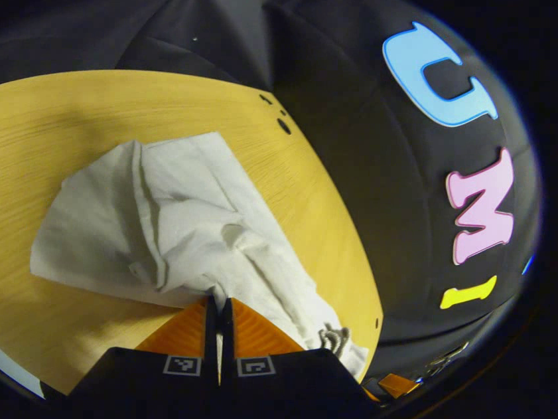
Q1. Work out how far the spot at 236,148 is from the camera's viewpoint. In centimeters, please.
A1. 26.9

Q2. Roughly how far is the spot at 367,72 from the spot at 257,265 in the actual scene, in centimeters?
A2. 50.5

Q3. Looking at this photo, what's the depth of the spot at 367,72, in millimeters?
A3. 362

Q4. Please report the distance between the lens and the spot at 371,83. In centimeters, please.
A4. 38.2

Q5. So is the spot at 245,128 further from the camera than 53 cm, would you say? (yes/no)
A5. no

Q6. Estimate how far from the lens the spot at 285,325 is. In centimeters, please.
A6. 18.8

